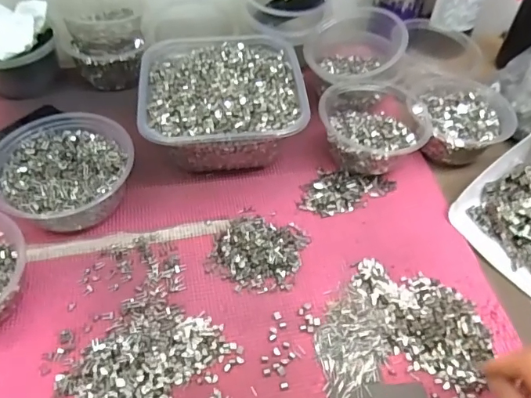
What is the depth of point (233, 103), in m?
0.491
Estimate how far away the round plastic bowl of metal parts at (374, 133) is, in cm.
52.5
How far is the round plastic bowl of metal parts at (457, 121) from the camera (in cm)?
54.8
